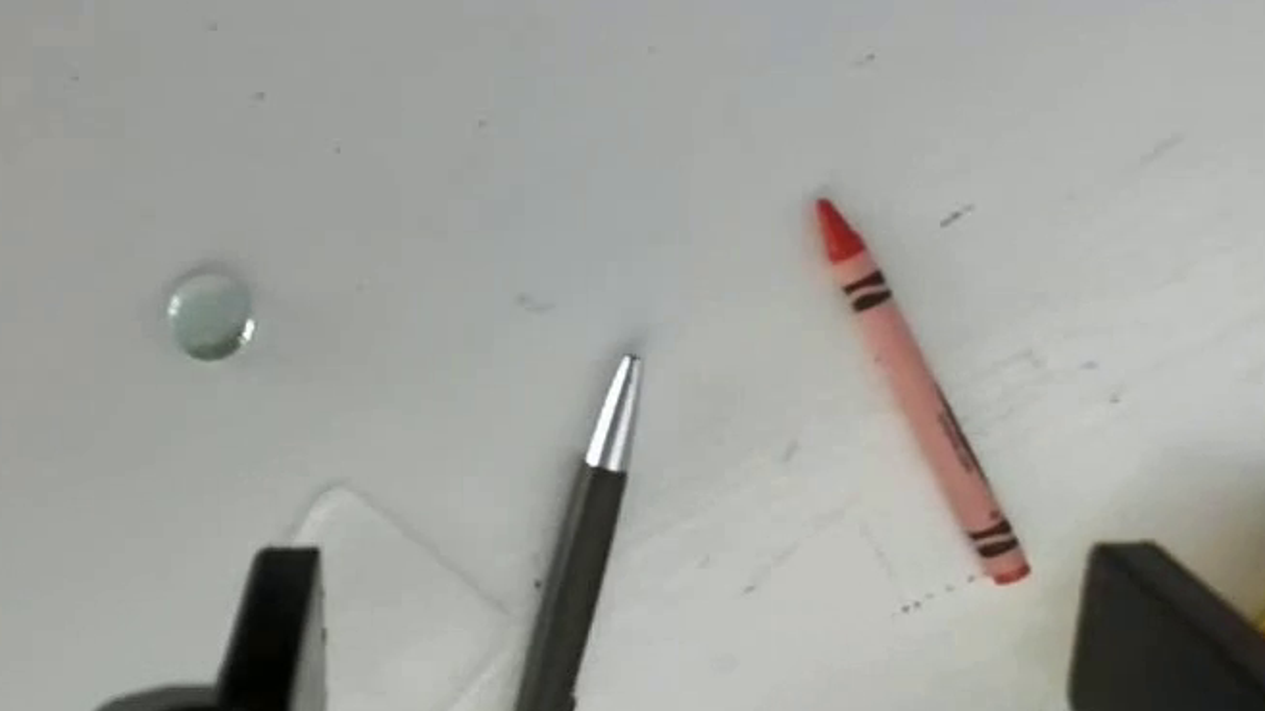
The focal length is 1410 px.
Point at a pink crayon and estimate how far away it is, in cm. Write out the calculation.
Location: (881, 319)
Edges: (819, 201), (1012, 581)
Apparent span = √((1012 − 819)² + (581 − 201)²) = 426 px
Real span ≈ 9.2 cm
Distance = focal length × real span / apparent span = 1410 × 9.2 / 426 = 30.5 cm
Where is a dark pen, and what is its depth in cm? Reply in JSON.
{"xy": [573, 585], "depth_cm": 30.7}
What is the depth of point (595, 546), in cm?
30.6
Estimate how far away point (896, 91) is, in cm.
29.5
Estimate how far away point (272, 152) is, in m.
0.304
